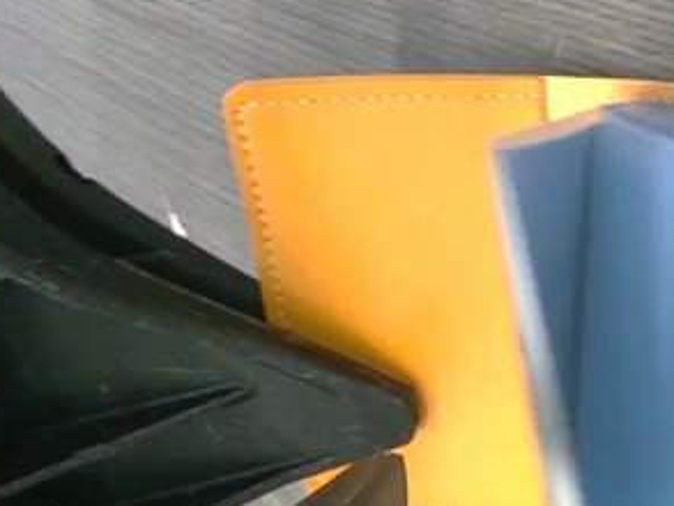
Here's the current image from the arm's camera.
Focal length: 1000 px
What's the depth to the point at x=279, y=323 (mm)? roughly 201 millimeters
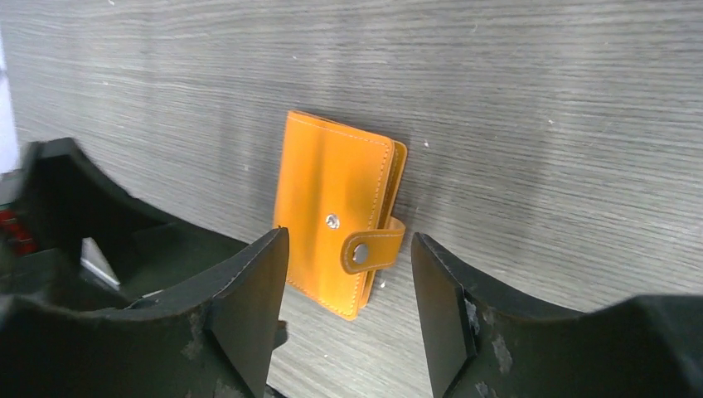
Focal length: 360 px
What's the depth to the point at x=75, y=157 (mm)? roughly 166 millimeters
